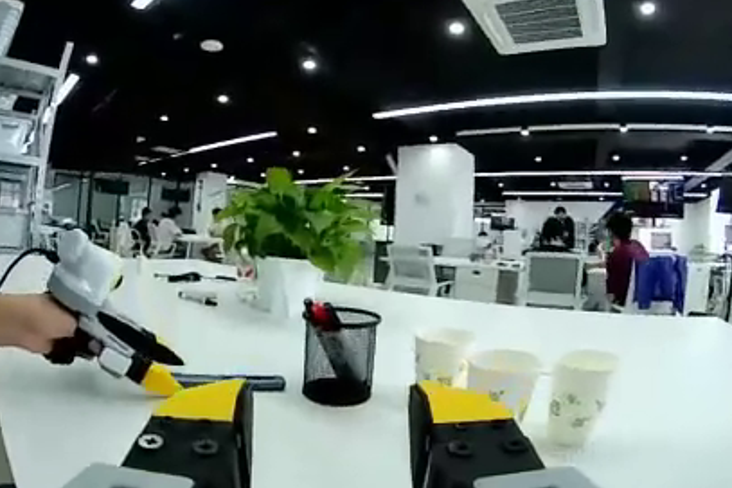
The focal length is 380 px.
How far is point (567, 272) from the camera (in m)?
2.274
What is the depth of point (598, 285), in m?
2.247
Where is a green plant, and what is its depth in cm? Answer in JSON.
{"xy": [276, 220], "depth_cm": 78.1}
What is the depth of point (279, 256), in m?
0.848
